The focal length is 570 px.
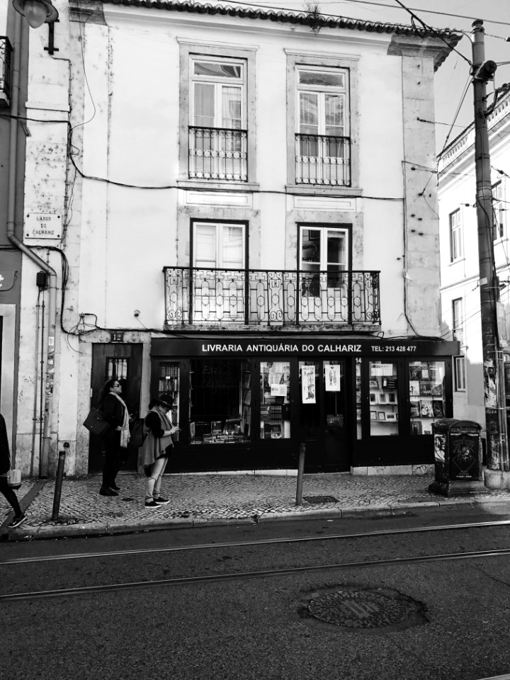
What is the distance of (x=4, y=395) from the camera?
35.2 ft

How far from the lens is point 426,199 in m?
12.7

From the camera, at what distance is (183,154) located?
1188 centimetres

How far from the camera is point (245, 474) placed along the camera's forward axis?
1138 centimetres

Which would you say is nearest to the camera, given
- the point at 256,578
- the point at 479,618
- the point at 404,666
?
the point at 404,666

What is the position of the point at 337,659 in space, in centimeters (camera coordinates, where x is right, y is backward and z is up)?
(55, -380, -212)

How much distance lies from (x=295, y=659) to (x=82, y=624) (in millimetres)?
1695

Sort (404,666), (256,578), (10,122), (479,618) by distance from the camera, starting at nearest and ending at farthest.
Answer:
(404,666), (479,618), (256,578), (10,122)

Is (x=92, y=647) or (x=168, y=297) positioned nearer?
(x=92, y=647)

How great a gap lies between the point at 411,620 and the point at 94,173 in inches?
392

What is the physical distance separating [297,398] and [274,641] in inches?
302

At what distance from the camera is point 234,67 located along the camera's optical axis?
40.5ft

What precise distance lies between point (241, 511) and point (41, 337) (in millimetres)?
5265

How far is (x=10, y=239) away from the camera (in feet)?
35.8

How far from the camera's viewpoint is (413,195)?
12648mm

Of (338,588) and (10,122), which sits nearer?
(338,588)

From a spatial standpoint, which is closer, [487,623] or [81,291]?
[487,623]

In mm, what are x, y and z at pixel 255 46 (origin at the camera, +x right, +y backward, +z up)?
(8, -12250, 6301)

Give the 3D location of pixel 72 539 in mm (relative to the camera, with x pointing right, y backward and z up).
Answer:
(-2267, -7094, -2478)

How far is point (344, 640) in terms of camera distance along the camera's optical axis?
161 inches

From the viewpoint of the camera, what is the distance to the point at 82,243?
11281 millimetres

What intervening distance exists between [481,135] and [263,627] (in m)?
9.46

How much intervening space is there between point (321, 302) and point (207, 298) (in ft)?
7.91
